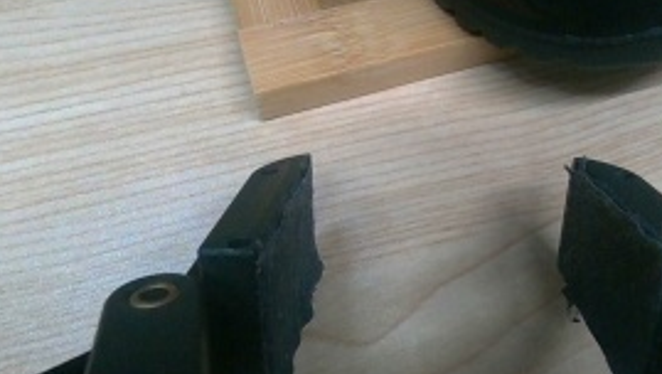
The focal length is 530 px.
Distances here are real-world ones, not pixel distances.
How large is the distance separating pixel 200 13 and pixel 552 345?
0.118m

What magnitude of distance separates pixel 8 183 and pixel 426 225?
9.1cm

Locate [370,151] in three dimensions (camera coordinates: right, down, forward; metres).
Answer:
(0.009, -0.008, 0.120)

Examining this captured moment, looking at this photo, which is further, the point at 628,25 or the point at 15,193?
the point at 15,193

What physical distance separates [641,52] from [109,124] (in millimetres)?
115

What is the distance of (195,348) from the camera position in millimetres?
59

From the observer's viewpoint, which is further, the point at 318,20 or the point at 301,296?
the point at 318,20

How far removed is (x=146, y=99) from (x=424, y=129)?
66 millimetres

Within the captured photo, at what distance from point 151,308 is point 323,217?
0.170 feet

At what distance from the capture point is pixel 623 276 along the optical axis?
7.0 cm

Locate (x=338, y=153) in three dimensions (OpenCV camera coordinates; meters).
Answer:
(0.002, -0.007, 0.120)

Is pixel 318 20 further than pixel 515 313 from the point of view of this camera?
Yes

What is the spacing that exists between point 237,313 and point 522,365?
0.056m

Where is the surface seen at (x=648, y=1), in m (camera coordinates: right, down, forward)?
(0.056, -0.033, 0.087)

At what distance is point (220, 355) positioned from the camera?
0.232 feet

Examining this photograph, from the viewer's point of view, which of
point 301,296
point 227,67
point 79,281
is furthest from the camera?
point 227,67

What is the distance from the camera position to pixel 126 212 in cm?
11.7

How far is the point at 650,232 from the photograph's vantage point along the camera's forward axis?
65 mm

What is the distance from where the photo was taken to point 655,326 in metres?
0.063

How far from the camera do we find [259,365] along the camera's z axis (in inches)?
2.78

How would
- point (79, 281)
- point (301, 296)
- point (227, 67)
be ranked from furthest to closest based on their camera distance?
point (227, 67)
point (79, 281)
point (301, 296)

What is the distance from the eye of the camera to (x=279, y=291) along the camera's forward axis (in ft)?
0.244

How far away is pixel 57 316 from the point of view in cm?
10.8
